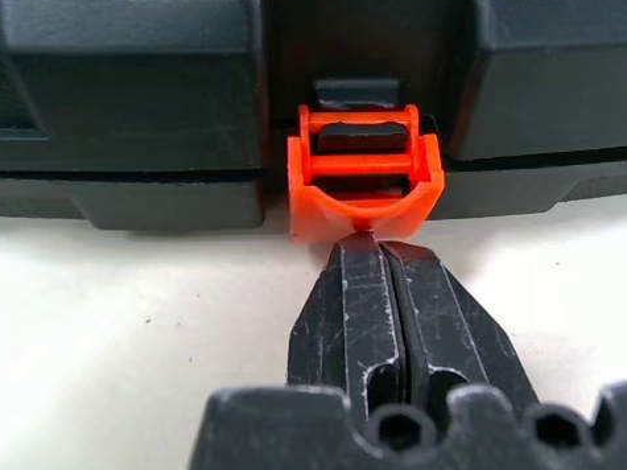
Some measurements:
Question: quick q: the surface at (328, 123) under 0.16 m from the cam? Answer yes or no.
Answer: Yes.

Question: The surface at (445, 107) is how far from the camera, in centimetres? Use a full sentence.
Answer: Along the camera's viewing axis, the surface at (445, 107) is 9.2 cm out.

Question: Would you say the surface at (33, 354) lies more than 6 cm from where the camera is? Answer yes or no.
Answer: Yes.

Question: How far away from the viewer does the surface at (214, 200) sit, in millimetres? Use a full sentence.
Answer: From the viewpoint of this photo, the surface at (214, 200) is 106 mm away.

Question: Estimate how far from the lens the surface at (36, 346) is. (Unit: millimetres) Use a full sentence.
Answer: Seen from the camera, the surface at (36, 346) lies at a depth of 110 mm.

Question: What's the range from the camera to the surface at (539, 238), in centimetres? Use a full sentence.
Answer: The depth of the surface at (539, 238) is 12.8 cm.

